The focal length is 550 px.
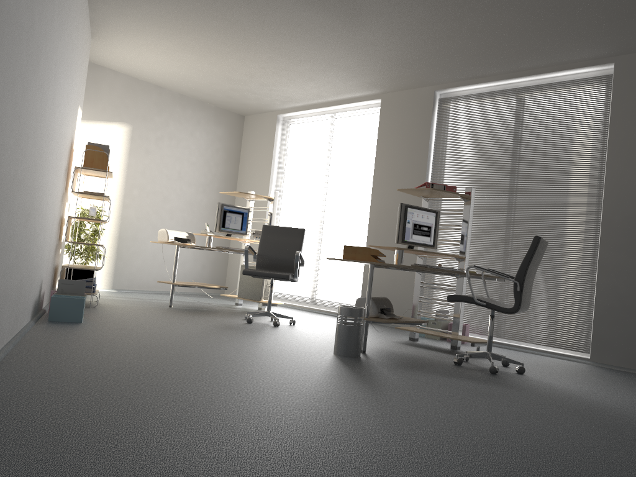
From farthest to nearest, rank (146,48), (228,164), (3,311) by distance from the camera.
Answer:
(228,164)
(146,48)
(3,311)

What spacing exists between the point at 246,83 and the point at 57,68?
382 centimetres

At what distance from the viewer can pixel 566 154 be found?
5.65 metres

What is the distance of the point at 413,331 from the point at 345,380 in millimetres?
2142

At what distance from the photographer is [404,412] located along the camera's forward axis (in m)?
2.66

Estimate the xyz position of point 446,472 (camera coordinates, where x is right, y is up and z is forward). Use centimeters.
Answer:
(44, -80, 190)

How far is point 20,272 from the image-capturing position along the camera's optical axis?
333cm

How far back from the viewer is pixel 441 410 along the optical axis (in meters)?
2.78

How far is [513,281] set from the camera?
404cm

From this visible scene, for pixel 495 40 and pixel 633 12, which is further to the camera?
pixel 495 40

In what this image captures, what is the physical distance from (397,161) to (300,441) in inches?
210

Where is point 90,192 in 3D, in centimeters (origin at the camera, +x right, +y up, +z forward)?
(-237, 47, 572)

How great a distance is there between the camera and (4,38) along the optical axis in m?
2.17

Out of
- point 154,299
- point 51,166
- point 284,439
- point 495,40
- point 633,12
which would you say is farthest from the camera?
point 154,299

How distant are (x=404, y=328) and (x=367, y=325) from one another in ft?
3.52

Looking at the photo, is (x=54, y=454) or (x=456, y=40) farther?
(x=456, y=40)

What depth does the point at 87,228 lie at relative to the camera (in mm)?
7298

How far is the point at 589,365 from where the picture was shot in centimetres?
514

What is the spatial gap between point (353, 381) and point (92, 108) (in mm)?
5726

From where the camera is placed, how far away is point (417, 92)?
6890mm

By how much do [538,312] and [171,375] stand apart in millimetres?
4103

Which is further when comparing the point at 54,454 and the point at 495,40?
the point at 495,40

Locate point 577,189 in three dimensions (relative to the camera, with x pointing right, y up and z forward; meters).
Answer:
(2.61, 0.49, 5.54)
